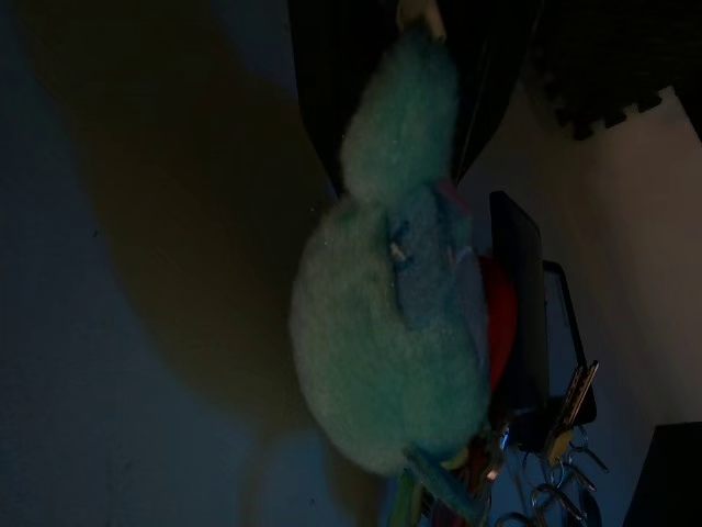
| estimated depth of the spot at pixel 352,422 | 3 inches |
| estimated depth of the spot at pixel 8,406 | 3 inches |
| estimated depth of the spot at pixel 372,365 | 3 inches |
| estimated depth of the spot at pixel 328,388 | 3 inches |
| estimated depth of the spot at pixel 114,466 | 3 inches |
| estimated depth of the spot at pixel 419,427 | 3 inches |
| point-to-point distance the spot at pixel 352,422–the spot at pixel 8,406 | 2 inches |
